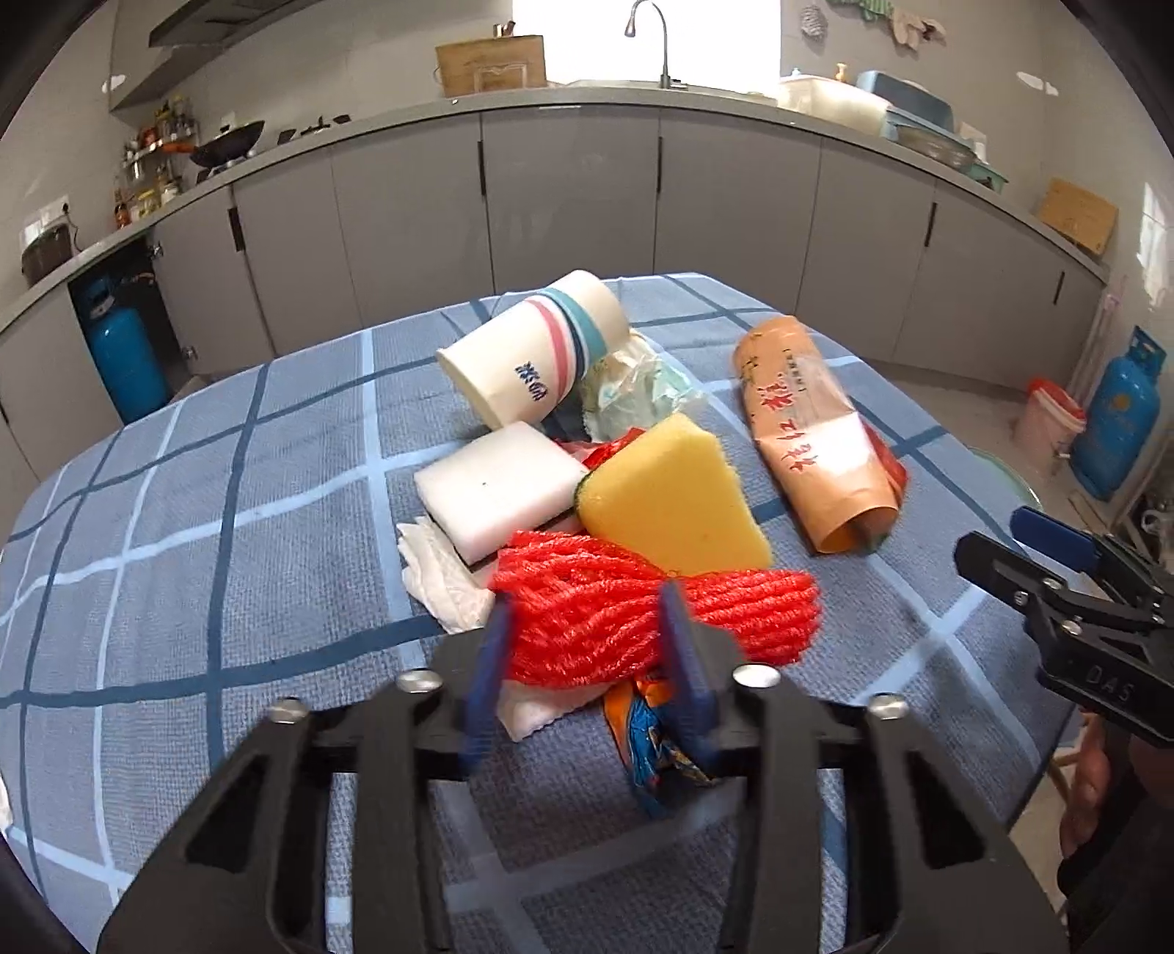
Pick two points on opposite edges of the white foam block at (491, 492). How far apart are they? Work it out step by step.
Real size: about 5.7 cm
Endpoints: (438, 523), (565, 450)
Size in the image = sqrt((565 - 438)^2 + (523 - 450)^2) = 146 px
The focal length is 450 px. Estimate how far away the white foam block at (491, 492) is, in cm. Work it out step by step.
Depth = focal length * real size / size in the image = 450 * 5.7 / 146 = 17.6 cm
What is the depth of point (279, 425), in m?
0.274
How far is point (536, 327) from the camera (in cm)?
20.6
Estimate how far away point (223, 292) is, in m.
1.069
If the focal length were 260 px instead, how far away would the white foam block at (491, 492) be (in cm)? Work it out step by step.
Depth = focal length * real size / size in the image = 260 * 5.7 / 146 = 10.2 cm
